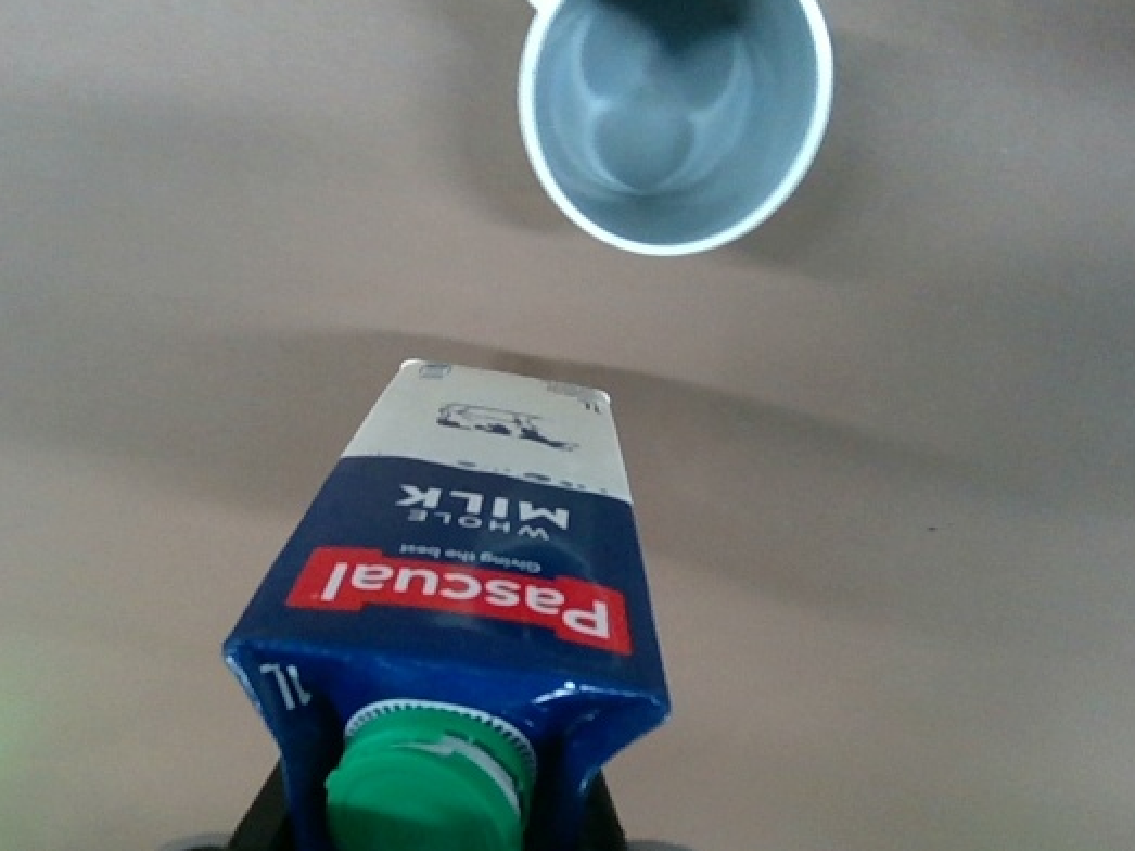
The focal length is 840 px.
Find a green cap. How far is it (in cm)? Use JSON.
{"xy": [430, 789], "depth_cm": 11.6}
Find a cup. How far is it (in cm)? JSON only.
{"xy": [676, 98], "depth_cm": 30.9}
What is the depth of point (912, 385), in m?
0.349
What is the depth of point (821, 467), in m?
0.370
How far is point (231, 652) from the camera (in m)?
0.121
